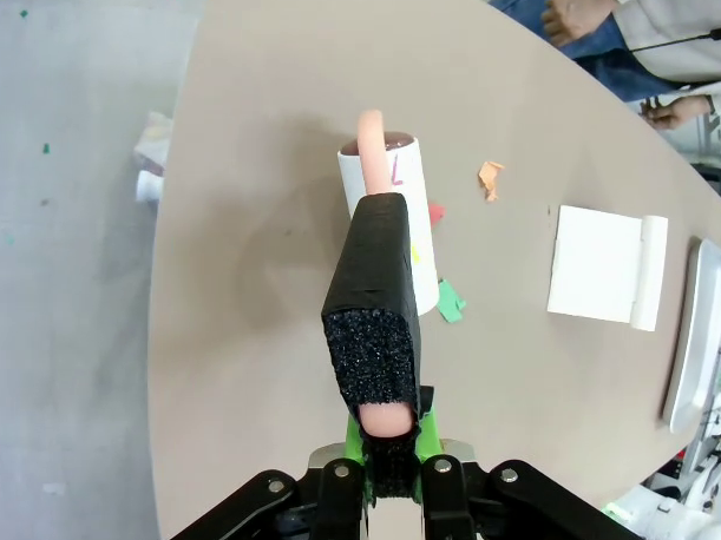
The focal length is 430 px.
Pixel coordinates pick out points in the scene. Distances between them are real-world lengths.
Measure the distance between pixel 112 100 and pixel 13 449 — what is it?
0.965 meters

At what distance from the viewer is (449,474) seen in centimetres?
9.4

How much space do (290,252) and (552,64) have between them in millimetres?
325

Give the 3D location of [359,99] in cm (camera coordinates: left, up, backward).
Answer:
(0.1, 11.3, -26.8)

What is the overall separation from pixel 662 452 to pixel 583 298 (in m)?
0.603

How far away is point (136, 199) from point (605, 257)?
990mm

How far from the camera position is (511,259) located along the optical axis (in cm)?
35.1

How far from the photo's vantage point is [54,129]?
0.819 m

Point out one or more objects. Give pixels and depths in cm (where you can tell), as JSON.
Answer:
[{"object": "orange scrap", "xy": [491, 176], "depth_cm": 32.9}, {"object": "pink handle", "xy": [373, 153], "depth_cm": 16.0}, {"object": "white folded card stand", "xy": [597, 263], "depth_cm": 36.2}, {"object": "green scrap", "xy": [450, 301], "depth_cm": 31.9}, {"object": "red scrap", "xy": [437, 211]}]

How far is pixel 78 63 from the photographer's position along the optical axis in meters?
0.820

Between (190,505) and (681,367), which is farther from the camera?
(681,367)

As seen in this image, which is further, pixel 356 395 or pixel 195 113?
pixel 195 113

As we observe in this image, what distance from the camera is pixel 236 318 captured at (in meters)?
0.245

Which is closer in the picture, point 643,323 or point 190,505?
point 190,505

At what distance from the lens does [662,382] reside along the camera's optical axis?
58.6cm

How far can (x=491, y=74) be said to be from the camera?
324mm

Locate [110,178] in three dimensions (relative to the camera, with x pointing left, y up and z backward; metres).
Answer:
(0.610, 0.227, -0.908)

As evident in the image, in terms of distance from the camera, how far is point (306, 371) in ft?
0.885
